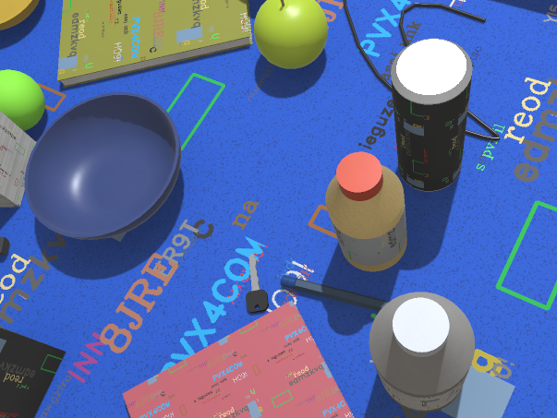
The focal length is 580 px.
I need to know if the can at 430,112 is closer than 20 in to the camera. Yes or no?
yes
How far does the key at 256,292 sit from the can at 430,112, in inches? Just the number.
8.1
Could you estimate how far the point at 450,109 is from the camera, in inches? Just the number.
15.1
